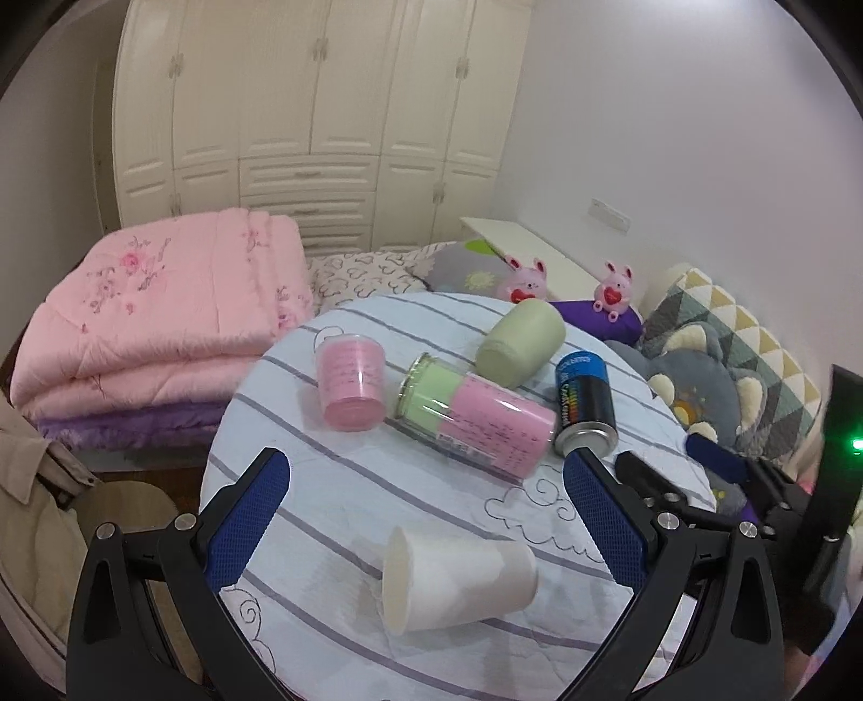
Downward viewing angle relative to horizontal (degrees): 38
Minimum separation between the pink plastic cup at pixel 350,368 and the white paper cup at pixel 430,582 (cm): 11.2
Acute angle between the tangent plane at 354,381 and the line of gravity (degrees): 75
